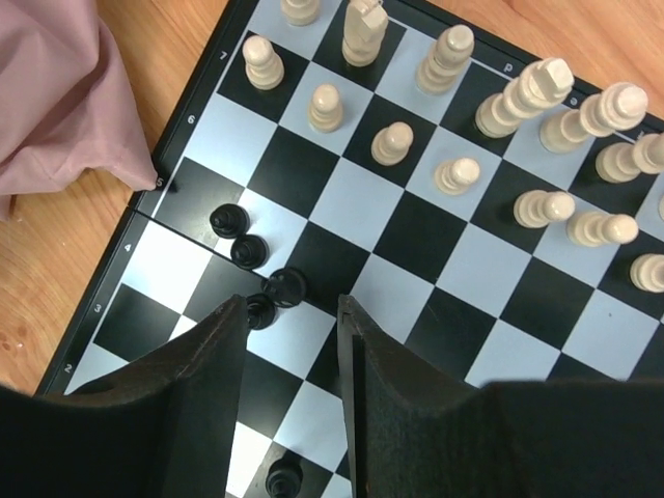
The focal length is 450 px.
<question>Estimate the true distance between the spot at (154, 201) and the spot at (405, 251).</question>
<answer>0.116m</answer>
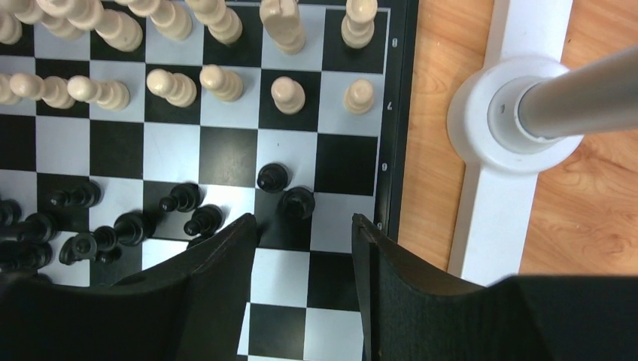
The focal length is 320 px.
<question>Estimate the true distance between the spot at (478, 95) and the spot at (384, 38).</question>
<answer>0.054m</answer>
